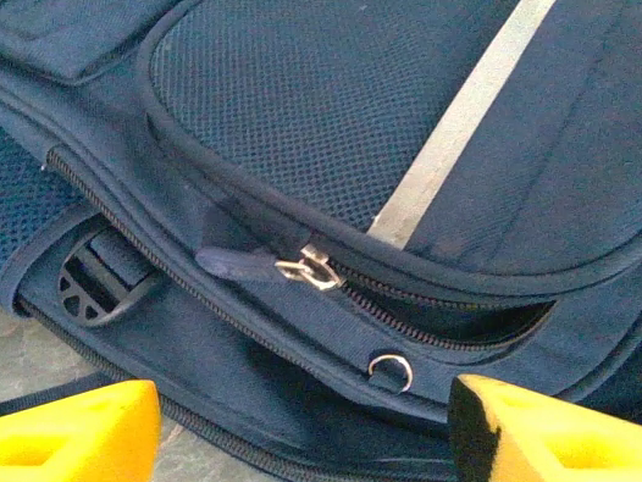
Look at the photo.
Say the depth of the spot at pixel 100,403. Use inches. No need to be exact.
Roughly 3 in.
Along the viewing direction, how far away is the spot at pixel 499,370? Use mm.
Roughly 148 mm.
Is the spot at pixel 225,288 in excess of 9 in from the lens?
No.
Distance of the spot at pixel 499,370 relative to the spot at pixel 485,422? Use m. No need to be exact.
Roughly 0.08 m.
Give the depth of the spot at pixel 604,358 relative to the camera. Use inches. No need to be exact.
Roughly 6 in.
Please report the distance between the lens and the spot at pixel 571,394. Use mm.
Roughly 158 mm.
